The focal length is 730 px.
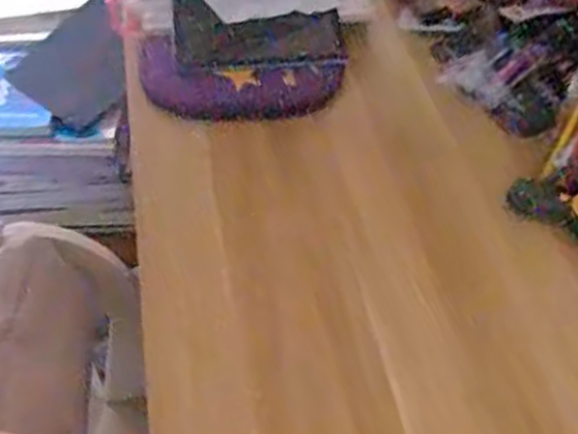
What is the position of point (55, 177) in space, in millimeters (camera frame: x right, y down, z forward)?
(-431, -74, 1323)

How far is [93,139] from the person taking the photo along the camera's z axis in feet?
4.205

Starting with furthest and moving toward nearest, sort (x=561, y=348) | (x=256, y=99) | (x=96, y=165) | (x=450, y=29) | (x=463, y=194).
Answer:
(x=96, y=165)
(x=450, y=29)
(x=256, y=99)
(x=463, y=194)
(x=561, y=348)

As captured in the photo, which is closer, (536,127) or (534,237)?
(534,237)

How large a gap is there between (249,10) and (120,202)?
426mm

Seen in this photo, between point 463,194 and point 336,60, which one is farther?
point 336,60

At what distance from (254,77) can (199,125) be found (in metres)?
0.102

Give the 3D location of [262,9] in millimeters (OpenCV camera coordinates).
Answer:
(-46, -335, 1215)

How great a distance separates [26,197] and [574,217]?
3.110 feet

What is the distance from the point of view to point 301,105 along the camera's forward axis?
1.082 metres

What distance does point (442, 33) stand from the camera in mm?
1165

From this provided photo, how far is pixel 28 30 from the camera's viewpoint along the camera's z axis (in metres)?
1.460

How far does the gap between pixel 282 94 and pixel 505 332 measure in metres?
0.448

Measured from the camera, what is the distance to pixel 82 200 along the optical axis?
53.46 inches

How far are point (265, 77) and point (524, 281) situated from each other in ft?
1.460

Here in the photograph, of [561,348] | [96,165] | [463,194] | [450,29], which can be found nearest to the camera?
[561,348]

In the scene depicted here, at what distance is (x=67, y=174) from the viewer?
1.318 m

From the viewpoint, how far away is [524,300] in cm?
86.2

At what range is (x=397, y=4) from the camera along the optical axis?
1.237m

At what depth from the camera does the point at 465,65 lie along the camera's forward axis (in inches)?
43.49

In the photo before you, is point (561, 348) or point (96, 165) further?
point (96, 165)

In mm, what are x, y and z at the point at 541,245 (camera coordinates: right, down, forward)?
(286, 34, 880)

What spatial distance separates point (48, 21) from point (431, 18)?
0.750 metres
